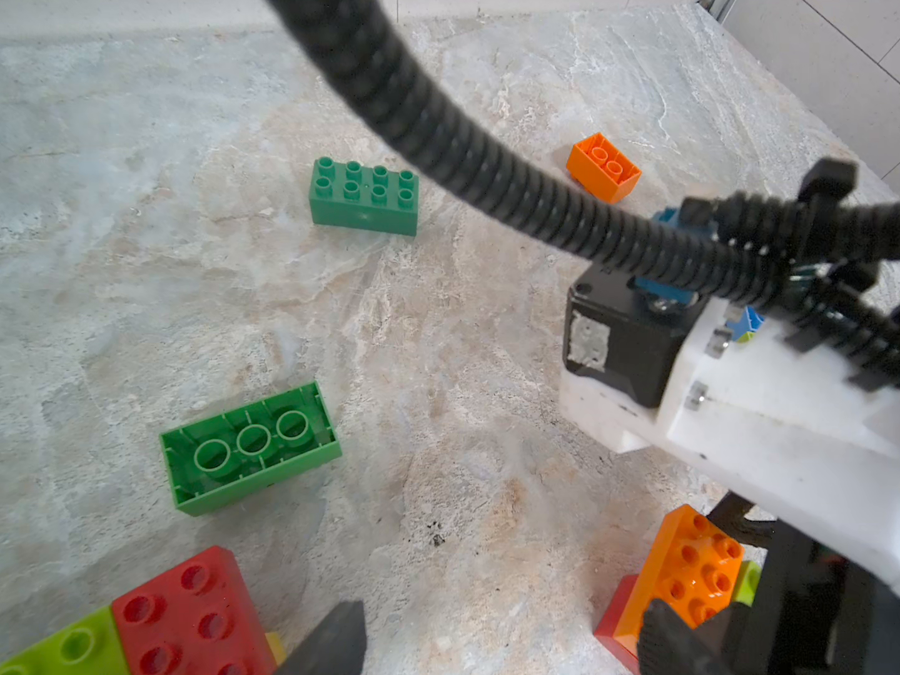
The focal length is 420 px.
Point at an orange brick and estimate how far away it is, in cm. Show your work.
Pixel: (600, 168)
Edges: (575, 144), (628, 193)
Apparent span = sqrt((628 - 575)^2 + (193 - 144)^2) = 72 px
Real span: about 5.3 cm
Depth = focal length * real span / apparent span = 420 * 5.3 / 72 = 30.9 cm
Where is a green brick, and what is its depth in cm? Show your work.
Pixel: (250, 447)
Edges: (235, 410), (262, 488)
Apparent span = sqrt((262 - 235)^2 + (488 - 410)^2) = 83 px
Real span: about 3.5 cm
Depth = focal length * real span / apparent span = 420 * 3.5 / 83 = 17.7 cm
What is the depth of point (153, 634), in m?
0.131
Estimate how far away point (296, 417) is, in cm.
18.8
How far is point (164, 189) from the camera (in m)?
0.244
